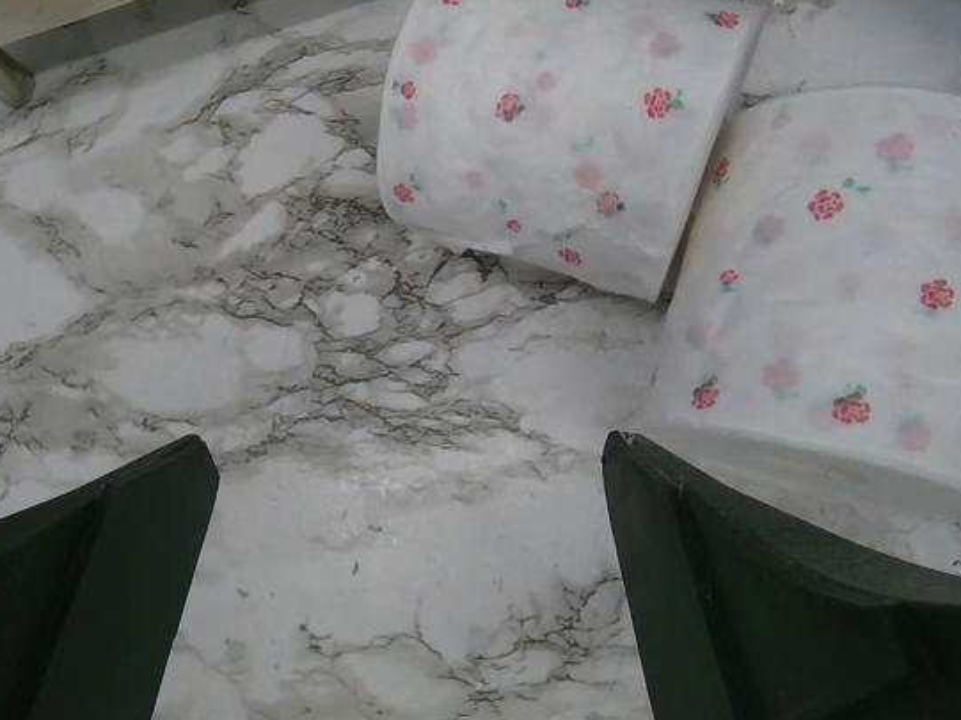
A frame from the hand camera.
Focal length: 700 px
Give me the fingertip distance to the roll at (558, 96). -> I'd put it at 14.0 cm.
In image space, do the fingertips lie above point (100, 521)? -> Yes.
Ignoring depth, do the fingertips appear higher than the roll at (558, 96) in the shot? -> No.
